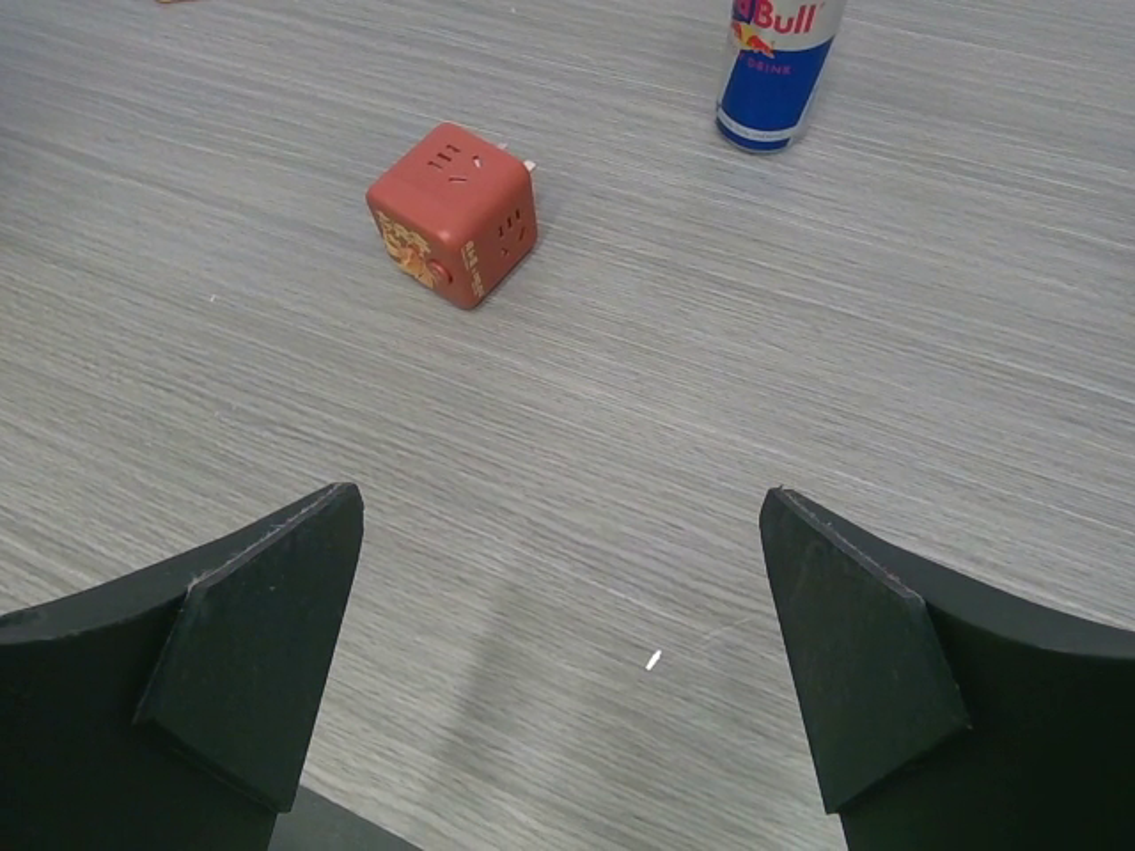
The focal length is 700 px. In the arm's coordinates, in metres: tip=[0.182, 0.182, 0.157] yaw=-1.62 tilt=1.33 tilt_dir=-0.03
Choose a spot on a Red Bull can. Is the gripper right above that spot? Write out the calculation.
Red Bull can: pixel (782, 39)
Where the gripper would land: (589, 629)
Offset right in the image ≈ 0.094 m
Offset up in the image ≈ 0.252 m
Image right, in the arm's axes = (cos(yaw), sin(yaw)) = (cos(-1.62), sin(-1.62)) = (-0.049, -0.999)
Image up, in the arm's axes = (-sin(yaw), cos(yaw)) = (0.999, -0.049)
Move = offset right × image right + offset up × image up = 0.094 × (-0.049, -0.999) + 0.252 × (0.999, -0.049) = (0.247, -0.106) m
Target = tip + move = (0.182, 0.182) + (0.247, -0.106) = (0.429, 0.076) m
Distance to move = √(0.247² + (-0.106)²) = 0.269 m
Lined up (within 0.02 m)? 0.269 ≥ 0.02, so no
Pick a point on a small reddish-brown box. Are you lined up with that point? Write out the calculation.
Small reddish-brown box: pixel (451, 204)
Where the gripper would land: (589, 629)
Offset right in the image ≈ -0.057 m
Offset up in the image ≈ 0.170 m
Image right, in the arm's axes = (cos(yaw), sin(yaw)) = (cos(-1.62), sin(-1.62)) = (-0.049, -0.999)
Image up, in the arm's axes = (-sin(yaw), cos(yaw)) = (0.999, -0.049)
Move = offset right × image right + offset up × image up = -0.057 × (-0.049, -0.999) + 0.170 × (0.999, -0.049) = (0.173, 0.049) m
Target = tip + move = (0.182, 0.182) + (0.173, 0.049) = (0.355, 0.231) m
Distance to move = √(0.173² + 0.049²) = 0.180 m
Lined up (within 0.02 m)? 0.180 ≥ 0.02, so no
